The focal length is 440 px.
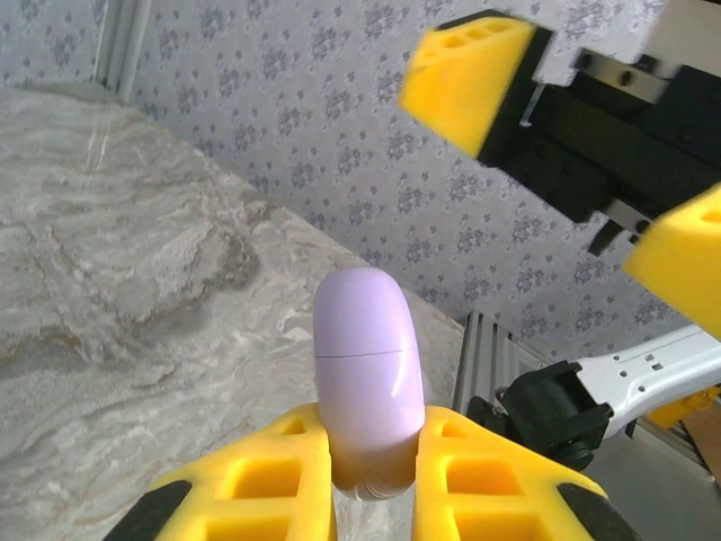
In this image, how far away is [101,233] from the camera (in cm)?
46.8

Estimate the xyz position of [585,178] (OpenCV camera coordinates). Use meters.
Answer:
(0.089, -0.036, 0.172)

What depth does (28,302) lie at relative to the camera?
0.37 m

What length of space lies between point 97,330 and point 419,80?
35.0cm

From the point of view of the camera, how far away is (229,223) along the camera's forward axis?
597 mm

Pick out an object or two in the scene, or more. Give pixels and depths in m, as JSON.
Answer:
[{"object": "case", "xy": [366, 372], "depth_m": 0.076}]

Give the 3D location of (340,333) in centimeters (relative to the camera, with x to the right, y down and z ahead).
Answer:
(-0.3, 1.1, 7.9)

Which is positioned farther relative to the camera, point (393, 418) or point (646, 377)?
point (646, 377)

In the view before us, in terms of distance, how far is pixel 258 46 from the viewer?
0.69 metres

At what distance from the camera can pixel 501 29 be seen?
0.17 metres

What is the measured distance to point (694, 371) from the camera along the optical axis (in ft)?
1.24

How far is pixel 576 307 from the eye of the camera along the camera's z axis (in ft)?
2.29

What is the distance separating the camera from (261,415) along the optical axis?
39.8cm

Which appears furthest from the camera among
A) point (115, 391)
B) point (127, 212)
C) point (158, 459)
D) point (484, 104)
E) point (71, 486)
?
point (127, 212)

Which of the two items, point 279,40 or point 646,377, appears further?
point 279,40

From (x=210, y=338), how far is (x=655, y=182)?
391 millimetres

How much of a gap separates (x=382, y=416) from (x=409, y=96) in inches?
5.22
